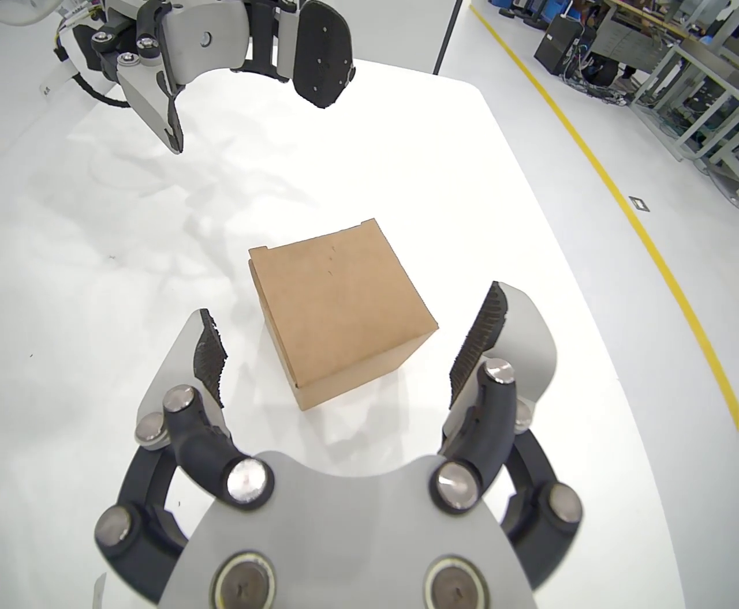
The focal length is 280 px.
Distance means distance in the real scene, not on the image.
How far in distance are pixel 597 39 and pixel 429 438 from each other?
415.3cm

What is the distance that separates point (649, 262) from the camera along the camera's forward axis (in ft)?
4.480

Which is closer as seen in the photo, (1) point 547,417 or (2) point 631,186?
(1) point 547,417

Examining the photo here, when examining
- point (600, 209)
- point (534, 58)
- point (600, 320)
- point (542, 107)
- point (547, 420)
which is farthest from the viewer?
point (534, 58)

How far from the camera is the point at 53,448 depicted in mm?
165

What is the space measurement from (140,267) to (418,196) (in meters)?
0.295

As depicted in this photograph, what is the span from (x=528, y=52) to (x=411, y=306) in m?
4.246

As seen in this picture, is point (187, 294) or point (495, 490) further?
point (187, 294)

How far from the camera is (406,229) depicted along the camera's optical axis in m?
0.302

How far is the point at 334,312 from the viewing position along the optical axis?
0.145 meters

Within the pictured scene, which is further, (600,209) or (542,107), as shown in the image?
(542,107)

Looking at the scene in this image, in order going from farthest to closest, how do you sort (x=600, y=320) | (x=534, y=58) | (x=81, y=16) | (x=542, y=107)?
(x=534, y=58)
(x=542, y=107)
(x=600, y=320)
(x=81, y=16)

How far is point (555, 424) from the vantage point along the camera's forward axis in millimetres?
216

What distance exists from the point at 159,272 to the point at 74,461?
0.145 meters

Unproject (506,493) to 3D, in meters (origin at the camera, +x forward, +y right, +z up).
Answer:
(0.186, 0.108, -0.141)

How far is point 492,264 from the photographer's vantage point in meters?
0.293

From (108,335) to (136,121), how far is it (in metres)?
0.289

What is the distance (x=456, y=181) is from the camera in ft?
1.172

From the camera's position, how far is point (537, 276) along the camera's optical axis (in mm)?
294

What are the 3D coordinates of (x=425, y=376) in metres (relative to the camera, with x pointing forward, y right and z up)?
(0.223, 0.057, -0.066)

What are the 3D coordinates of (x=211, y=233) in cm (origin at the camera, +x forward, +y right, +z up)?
(26.5, -13.6, 5.9)

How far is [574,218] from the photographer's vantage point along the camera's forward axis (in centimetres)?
144.5

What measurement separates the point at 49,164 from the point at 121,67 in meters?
0.273
